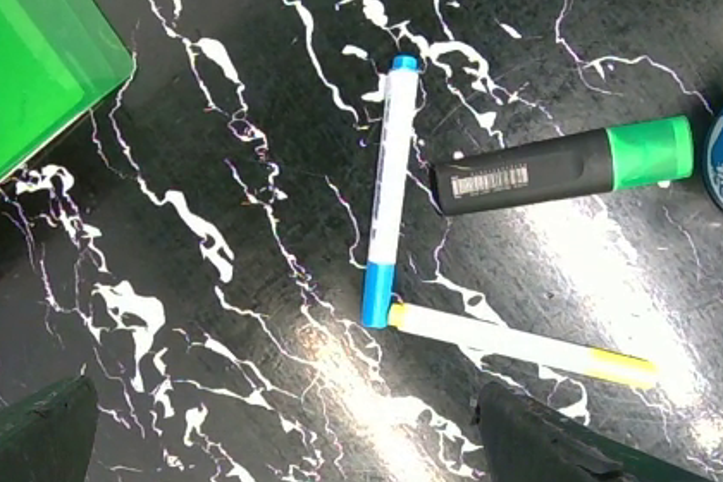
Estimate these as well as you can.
Sideways move to line up with the blue-capped marker at (403,76), please. Roughly is fine.

48 mm to the right

What's the remaining forward stroke to the green cap at (651,152)? Roughly is fine.

150 mm

Is the green cap at (651,152) sitting left or right of the fingertips?

right

